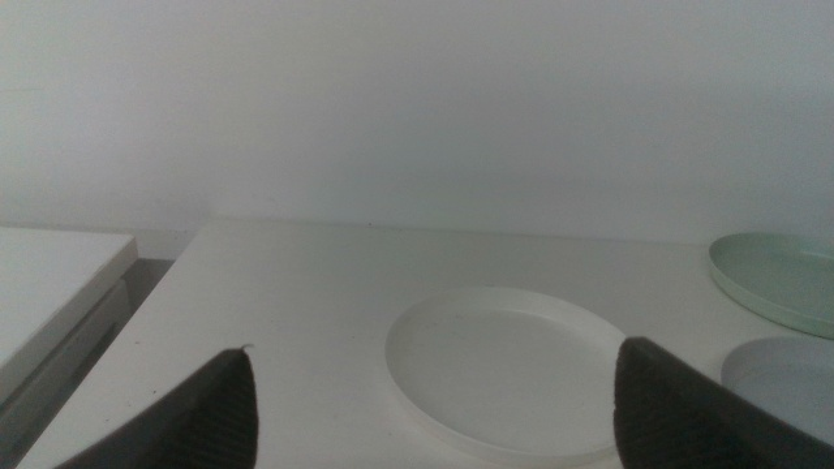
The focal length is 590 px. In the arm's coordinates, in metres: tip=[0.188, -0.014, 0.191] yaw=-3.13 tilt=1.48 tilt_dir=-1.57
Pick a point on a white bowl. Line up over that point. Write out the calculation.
White bowl: at (502, 365)
Going straight down, the gripper lands: below the image
Error right in the image ≈ 0.081 m
Error up in the image ≈ 0.257 m
Image right, in the arm's axes = (cos(yaw), sin(yaw)) = (cos(-3.13), sin(-3.13)) = (-1.000, -0.012)
Image up, in the arm's axes = (-sin(yaw), cos(yaw)) = (0.012, -1.000)
Move = error right × image right + error up × image up = 0.081 × (-1.000, -0.012) + 0.257 × (0.012, -1.000) = (-0.078, -0.258) m
Target = tip + move = (0.188, -0.014) + (-0.078, -0.258) = (0.110, -0.272) m
Length of the move = √((-0.078)² + (-0.258)²) = 0.270 m
Already lined up (within 0.02 m)? 0.270 ≥ 0.02, so no
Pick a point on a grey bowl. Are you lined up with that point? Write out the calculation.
Grey bowl: at (782, 371)
Going straight down, the gripper lands: below the image
Error right in the image ≈ 0.299 m
Error up in the image ≈ 0.267 m
Image right, in the arm's axes = (cos(yaw), sin(yaw)) = (cos(-3.13), sin(-3.13)) = (-1.000, -0.012)
Image up, in the arm's axes = (-sin(yaw), cos(yaw)) = (0.012, -1.000)
Move = error right × image right + error up × image up = 0.299 × (-1.000, -0.012) + 0.267 × (0.012, -1.000) = (-0.296, -0.271) m
Target = tip + move = (0.188, -0.014) + (-0.296, -0.271) = (-0.108, -0.285) m
Length of the move = √((-0.296)² + (-0.271)²) = 0.401 m
Lined up (within 0.02 m)? 0.401 ≥ 0.02, so no
